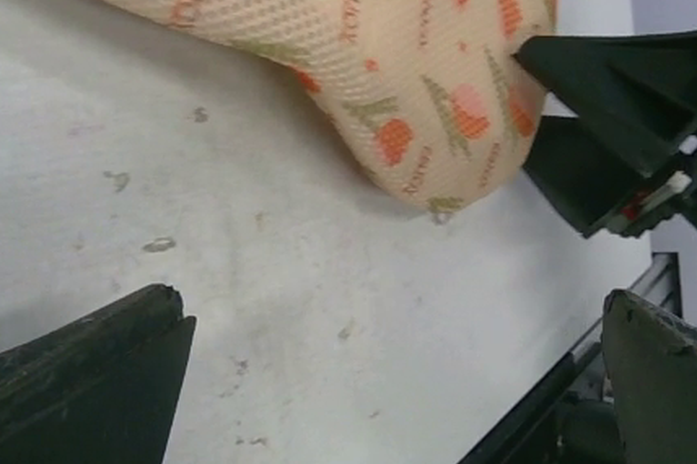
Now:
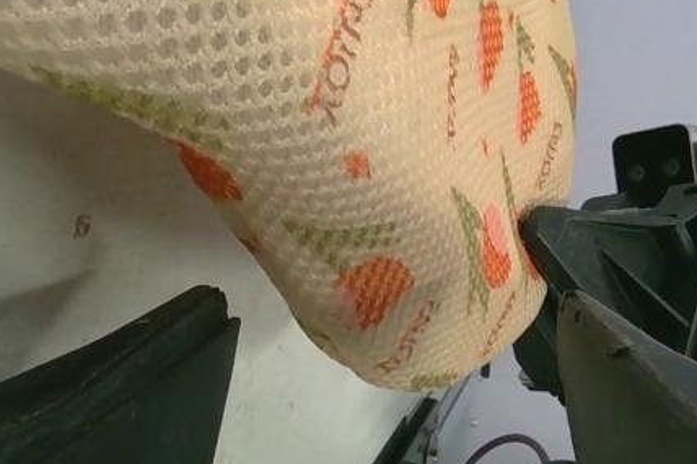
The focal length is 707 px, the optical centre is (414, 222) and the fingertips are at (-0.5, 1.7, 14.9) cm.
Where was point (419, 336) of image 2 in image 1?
[424, 170]
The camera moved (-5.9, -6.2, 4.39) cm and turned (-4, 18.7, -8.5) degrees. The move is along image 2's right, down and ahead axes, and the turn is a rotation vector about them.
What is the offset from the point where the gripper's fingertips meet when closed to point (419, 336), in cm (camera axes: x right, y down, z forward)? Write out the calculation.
Same point in image 1: (424, 170)
Lens distortion: small
Corrected for the turn = (424, 170) rotated by (4, -18.7, 8.5) degrees = (198, 100)
Parallax in y = 100 - 336 = -236 px
Pixels from centre = 100 - 222 = -122 px
Depth = (focal length × move down - pixels from centre × move ahead) / parallax = (707 × (-6.2) - (-122) × 4.39) / (-236) = (-4383.4 - (-535.58)) / (-236) = -3847.82 / (-236) = 16.3 cm
Right of the camera = (x - centre x) × depth / focal length = (419 - 414) × 16.3 / 707 = 0.1 cm
Down from the camera = (y - centre y) × depth / focal length = (336 - 222) × 16.3 / 707 = 2.6 cm
Offset = (right, down, depth) - fingertips = (0.1, 2.6, 16.3) - (-0.5, 1.7, 14.9) = (0.6, 0.9, 1.4) cm
Between the fingers? maybe
